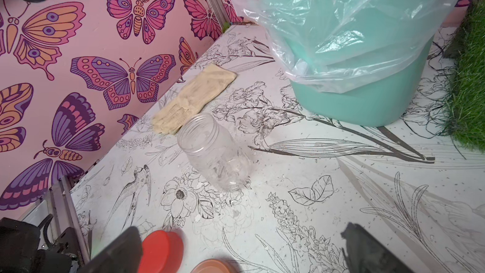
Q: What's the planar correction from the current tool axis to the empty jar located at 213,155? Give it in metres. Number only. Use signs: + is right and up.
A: (-0.042, -0.086)
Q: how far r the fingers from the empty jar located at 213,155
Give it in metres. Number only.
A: 0.203
